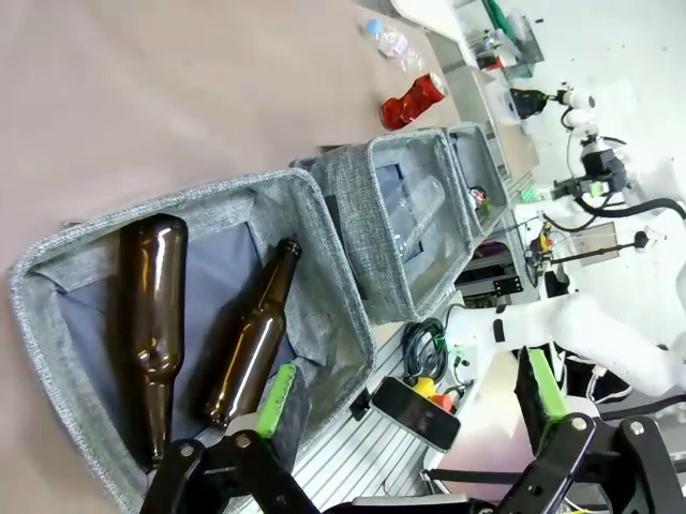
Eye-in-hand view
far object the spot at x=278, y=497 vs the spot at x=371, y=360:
the spot at x=371, y=360
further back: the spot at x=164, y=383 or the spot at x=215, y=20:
the spot at x=215, y=20
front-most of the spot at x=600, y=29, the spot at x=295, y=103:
the spot at x=295, y=103
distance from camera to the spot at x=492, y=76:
204.8 cm
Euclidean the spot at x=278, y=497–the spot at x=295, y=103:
49.3 cm
